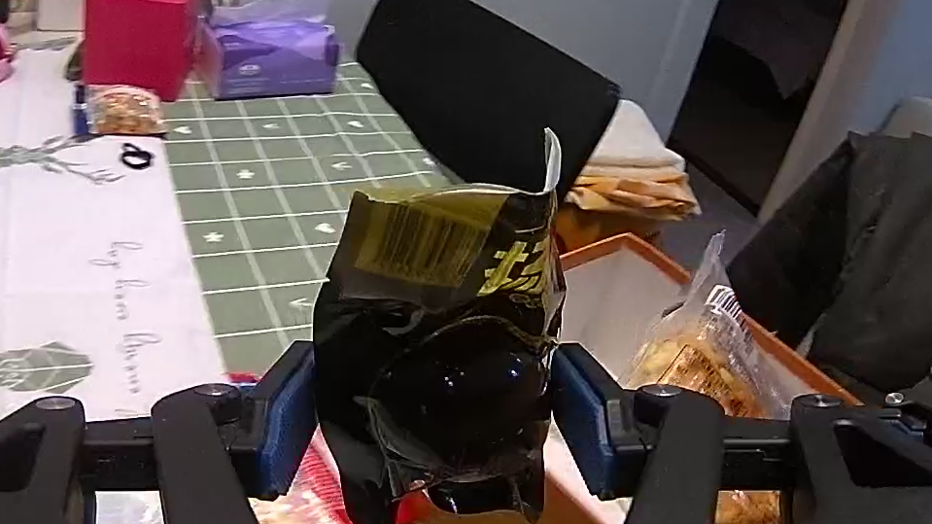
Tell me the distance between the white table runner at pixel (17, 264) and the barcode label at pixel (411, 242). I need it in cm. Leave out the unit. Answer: 48.8
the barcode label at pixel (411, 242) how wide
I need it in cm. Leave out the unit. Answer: 1.4
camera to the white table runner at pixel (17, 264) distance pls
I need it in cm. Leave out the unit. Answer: 49.3
